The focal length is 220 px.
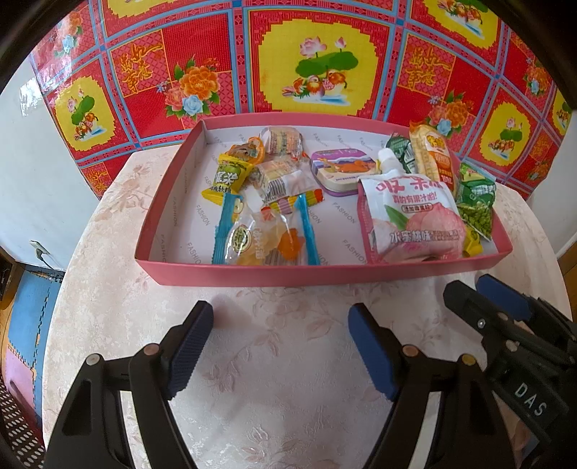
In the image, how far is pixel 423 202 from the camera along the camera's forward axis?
0.400 ft

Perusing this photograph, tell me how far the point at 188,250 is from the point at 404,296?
15.0 centimetres

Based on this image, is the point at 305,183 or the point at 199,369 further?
the point at 305,183

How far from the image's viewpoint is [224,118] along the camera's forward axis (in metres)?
0.196

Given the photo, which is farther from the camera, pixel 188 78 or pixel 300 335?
pixel 188 78

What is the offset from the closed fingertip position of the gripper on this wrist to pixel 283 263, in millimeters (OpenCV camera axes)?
(3, -24, 4)

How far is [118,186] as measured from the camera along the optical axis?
0.183 meters

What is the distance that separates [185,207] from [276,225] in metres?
0.085

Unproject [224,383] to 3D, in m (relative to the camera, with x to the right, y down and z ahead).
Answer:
(-0.030, 0.075, 0.101)

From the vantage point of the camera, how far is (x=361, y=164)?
6.65 inches

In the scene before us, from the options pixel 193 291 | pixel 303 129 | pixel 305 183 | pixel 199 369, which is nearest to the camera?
pixel 199 369

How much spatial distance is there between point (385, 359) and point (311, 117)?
0.726ft

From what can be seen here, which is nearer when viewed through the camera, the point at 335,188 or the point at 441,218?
the point at 441,218

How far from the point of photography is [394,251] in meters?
0.116

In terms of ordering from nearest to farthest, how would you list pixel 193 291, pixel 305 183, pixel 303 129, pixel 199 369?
pixel 199 369 → pixel 193 291 → pixel 305 183 → pixel 303 129

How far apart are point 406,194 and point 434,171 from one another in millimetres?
59

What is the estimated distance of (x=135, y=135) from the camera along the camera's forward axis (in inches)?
8.18

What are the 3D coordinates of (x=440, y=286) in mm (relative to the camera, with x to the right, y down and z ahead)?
(119, 30, 129)

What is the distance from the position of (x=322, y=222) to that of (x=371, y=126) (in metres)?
0.145

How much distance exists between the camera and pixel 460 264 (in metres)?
0.115

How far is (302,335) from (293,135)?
172mm

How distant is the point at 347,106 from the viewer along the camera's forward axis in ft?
0.628

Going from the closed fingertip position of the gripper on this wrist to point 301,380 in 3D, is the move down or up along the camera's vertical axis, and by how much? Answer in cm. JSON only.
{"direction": "down", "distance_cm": 3.8}

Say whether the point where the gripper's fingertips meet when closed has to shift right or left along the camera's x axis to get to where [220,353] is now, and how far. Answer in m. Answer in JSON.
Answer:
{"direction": "left", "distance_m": 0.033}

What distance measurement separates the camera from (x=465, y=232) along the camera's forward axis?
108mm

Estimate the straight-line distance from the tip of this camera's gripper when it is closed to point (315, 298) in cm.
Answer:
2.2

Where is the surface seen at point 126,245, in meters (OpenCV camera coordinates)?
(-0.123, 0.000, 0.146)
